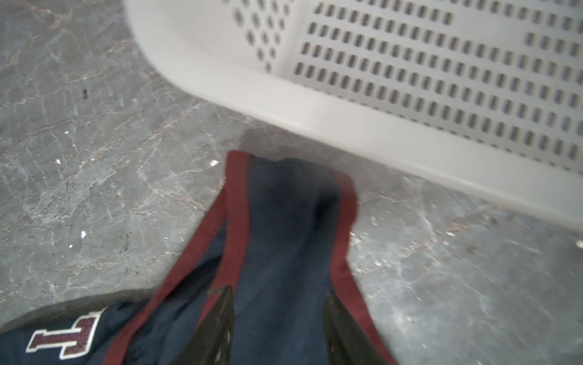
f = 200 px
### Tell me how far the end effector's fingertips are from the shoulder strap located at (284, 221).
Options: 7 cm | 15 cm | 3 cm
7 cm

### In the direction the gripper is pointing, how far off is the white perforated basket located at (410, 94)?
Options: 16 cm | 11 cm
11 cm

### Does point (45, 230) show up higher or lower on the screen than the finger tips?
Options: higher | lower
higher

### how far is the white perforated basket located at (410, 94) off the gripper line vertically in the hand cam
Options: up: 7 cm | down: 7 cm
up: 7 cm

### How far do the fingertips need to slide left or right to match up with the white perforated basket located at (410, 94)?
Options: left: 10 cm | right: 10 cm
right: 10 cm

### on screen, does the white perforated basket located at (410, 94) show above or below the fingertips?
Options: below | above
above

